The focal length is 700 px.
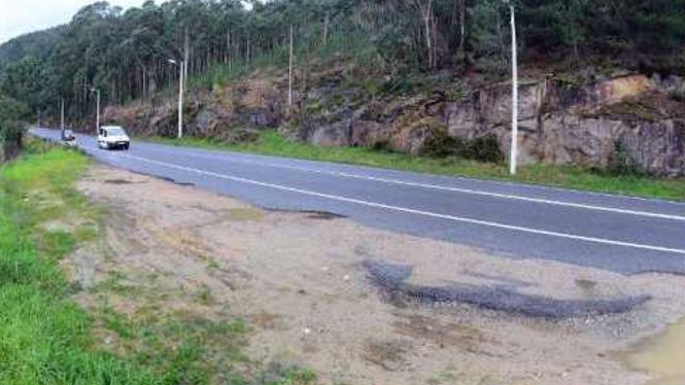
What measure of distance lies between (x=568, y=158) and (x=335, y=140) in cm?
1413

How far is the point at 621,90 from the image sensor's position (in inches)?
1014

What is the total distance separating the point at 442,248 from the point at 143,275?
14.4ft

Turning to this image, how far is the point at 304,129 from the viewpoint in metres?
40.2

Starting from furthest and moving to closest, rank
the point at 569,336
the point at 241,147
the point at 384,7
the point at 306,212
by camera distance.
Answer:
the point at 384,7 → the point at 241,147 → the point at 306,212 → the point at 569,336

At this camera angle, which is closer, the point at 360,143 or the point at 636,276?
the point at 636,276

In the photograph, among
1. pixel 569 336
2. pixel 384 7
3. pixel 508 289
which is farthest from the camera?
pixel 384 7

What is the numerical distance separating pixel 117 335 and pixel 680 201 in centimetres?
1497

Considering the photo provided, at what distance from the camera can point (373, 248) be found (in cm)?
1091

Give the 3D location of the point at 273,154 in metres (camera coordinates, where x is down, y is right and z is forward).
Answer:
(-1.90, -3.46, 35.36)

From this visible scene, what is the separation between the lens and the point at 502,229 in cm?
1221

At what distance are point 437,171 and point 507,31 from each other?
10.2m

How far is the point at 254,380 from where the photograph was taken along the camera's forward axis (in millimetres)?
6265

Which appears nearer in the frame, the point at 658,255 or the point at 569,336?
the point at 569,336

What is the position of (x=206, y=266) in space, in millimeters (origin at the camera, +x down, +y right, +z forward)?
(1061, -1963, 10222)

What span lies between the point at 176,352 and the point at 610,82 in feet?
75.1

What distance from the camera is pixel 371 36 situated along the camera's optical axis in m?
51.9

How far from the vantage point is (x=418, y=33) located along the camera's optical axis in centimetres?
3792

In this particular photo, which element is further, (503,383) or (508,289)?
(508,289)

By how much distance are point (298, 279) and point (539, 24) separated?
23861 mm

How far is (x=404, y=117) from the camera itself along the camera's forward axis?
32.0 m

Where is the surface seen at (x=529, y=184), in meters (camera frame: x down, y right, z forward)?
(-0.23, 5.50, 20.62)

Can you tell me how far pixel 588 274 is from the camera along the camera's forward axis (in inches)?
363
